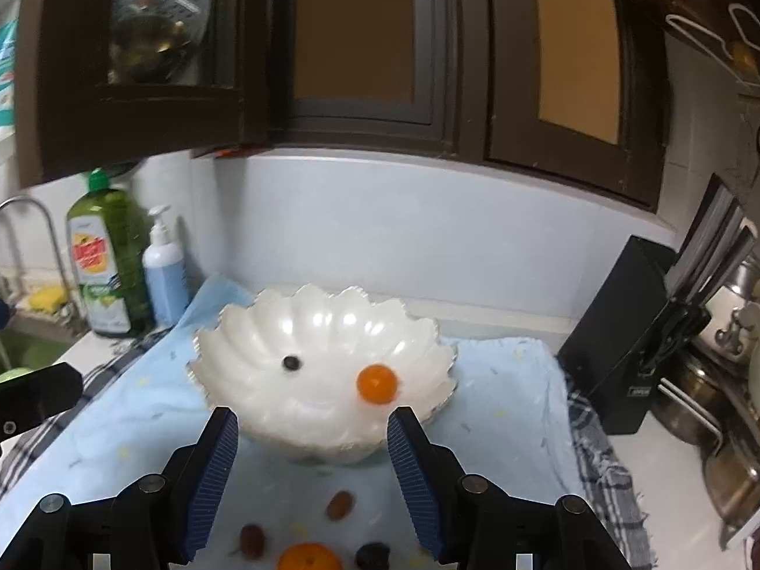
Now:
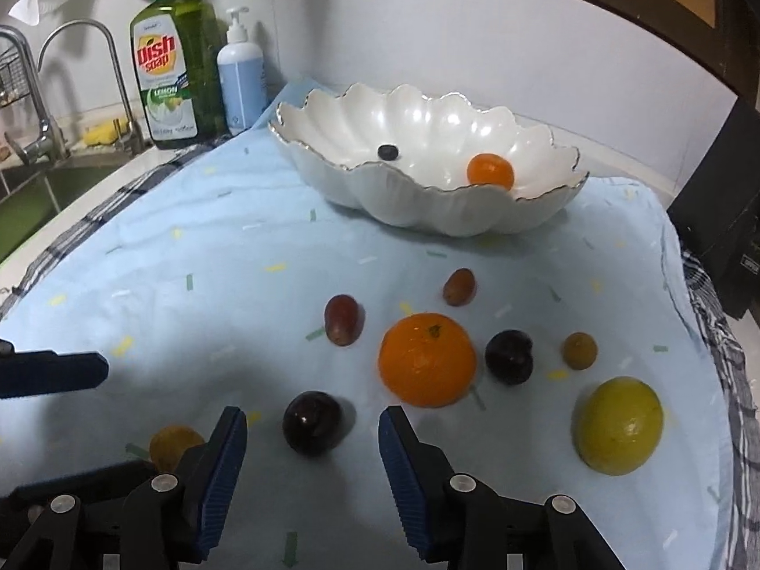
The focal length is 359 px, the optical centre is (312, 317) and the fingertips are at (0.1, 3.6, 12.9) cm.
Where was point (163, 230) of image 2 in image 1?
[112, 448]
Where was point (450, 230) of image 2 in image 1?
[332, 462]
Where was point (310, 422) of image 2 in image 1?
out of view
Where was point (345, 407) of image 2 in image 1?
out of view
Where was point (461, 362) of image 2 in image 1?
out of view
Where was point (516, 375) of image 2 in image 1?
out of view
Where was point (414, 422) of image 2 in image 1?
out of view
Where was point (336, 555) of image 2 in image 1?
out of view
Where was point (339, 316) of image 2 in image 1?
[249, 544]
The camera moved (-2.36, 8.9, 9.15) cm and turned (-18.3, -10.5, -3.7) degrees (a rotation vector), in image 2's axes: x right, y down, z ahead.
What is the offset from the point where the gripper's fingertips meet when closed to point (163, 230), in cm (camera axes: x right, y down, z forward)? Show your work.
In image 1: (112, 448)
Lens distortion: too large to triangulate
Estimated depth ≈ 27.9 cm
Right of the camera ≈ -12.6 cm
Down from the camera ≈ -7.3 cm
Offset = (right, down, depth) - fingertips = (-12.6, -7.3, 27.9) - (0.1, 3.6, 12.9) = (-12.7, -10.9, 15.0) cm
Would the fingertips close on that exact spot? no
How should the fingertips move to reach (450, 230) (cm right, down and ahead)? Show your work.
In image 1: (332, 462)
Lens distortion: too large to triangulate
Estimated depth ≈ 22.4 cm
Right of the camera ≈ 9.3 cm
Down from the camera ≈ -5.8 cm
Offset = (right, down, depth) - fingertips = (9.3, -5.8, 22.4) - (0.1, 3.6, 12.9) = (9.2, -9.4, 9.5) cm
Would the fingertips close on that exact spot? no
